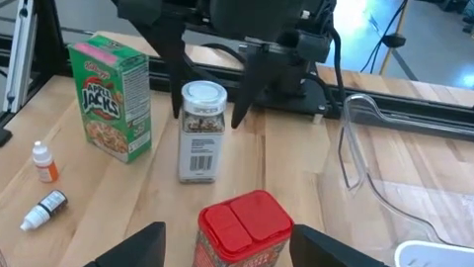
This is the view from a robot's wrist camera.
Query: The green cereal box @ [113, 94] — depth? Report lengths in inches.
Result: I'd estimate 12.6 inches.
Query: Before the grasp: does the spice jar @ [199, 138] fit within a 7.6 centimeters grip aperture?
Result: yes
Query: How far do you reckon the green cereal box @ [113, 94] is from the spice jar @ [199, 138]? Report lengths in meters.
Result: They're about 0.098 meters apart.
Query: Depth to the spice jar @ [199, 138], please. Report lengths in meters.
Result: It's roughly 0.318 meters from the lens.
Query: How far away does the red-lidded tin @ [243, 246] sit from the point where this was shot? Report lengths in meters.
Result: That's 0.220 meters.
